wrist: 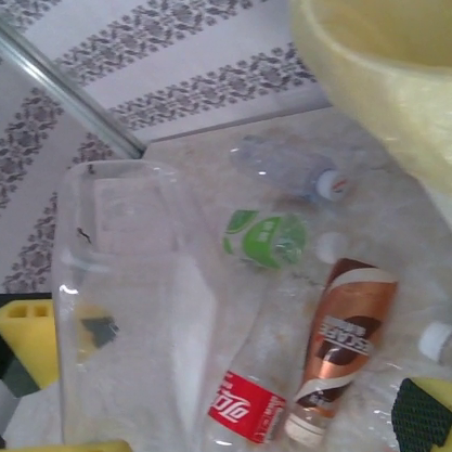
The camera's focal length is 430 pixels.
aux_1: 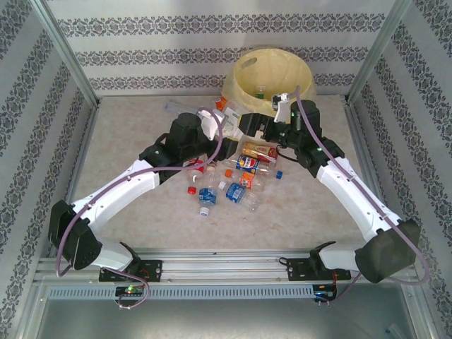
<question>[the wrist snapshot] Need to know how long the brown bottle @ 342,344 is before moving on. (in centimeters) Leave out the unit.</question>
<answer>16.5</answer>
